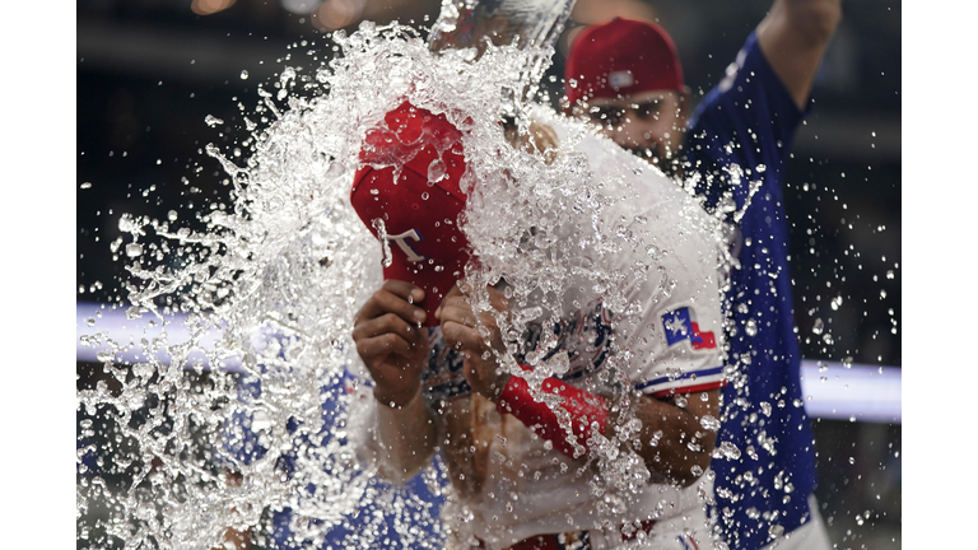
Find the depth of the red baseball cap at (414,199). [centimeters] Round it. Just the number. 124
Would point (296,119) be more than 300 cm from the camera in this shot? Write 1 for yes and 0 for no. 0
Give me the depth of point (453,22). [centimeters] Round it. Just the number. 146
i need the depth for point (508,282)
[centimeters] Round it. Just the number. 133
Where along the depth axis is point (562,285), counting from the camera, in centimeters? Round it. Just the number. 135
